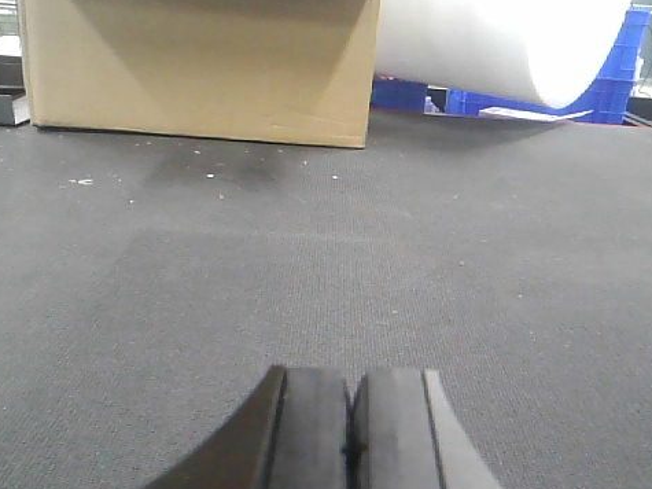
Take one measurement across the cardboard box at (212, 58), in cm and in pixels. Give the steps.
Actual span ≈ 44.0 cm
Opposite edges: (25, 58), (374, 58)
Apparent span = 374 - 25 = 349 px
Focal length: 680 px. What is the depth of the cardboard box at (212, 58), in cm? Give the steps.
Distance from the camera = focal length × actual span / apparent span = 680 × 44.0 / 349 = 85.7 cm
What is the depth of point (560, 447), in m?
0.343
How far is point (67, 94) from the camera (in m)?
0.872
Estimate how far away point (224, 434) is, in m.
0.095
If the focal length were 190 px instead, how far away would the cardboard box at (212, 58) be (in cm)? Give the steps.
Distance from the camera = focal length × actual span / apparent span = 190 × 44.0 / 349 = 24.0 cm
